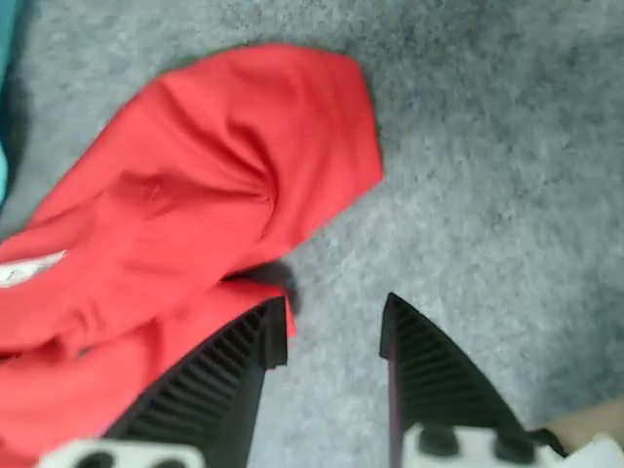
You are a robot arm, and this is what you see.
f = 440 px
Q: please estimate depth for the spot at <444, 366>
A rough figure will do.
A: About 0.10 m
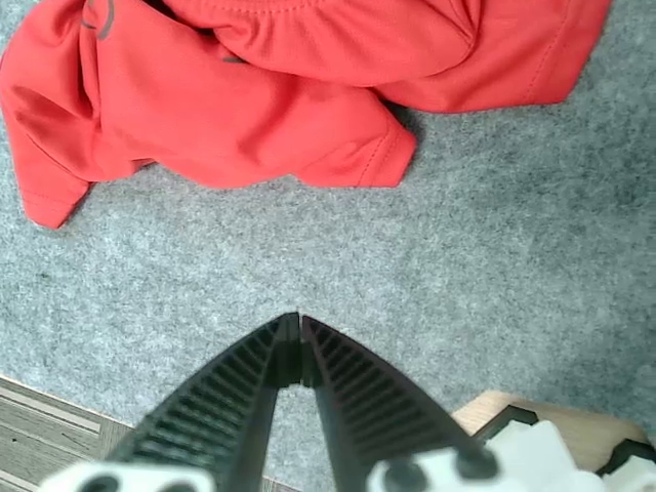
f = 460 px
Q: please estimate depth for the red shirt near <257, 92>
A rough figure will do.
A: About 0.20 m
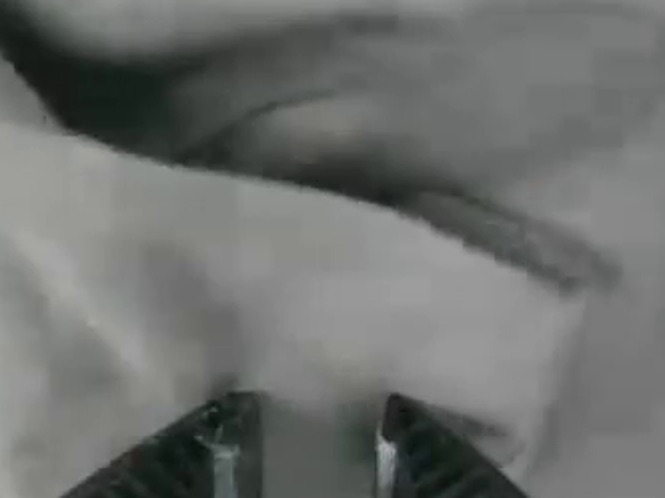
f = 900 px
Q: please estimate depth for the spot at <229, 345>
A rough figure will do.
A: About 0.13 m
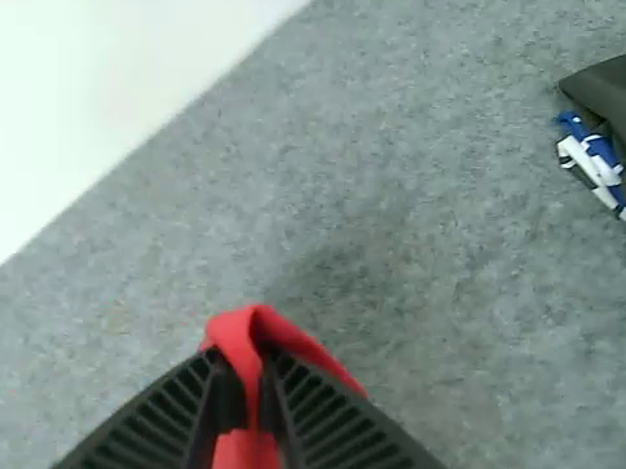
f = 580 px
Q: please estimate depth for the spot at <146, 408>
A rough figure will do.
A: About 0.10 m
